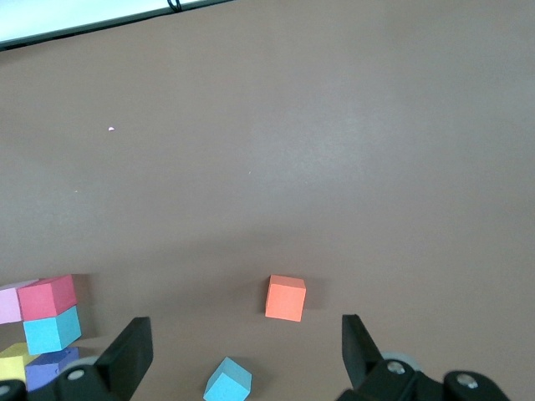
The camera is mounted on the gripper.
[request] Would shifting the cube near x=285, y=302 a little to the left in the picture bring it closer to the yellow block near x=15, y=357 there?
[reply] yes
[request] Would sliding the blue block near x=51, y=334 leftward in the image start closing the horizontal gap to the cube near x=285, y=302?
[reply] no
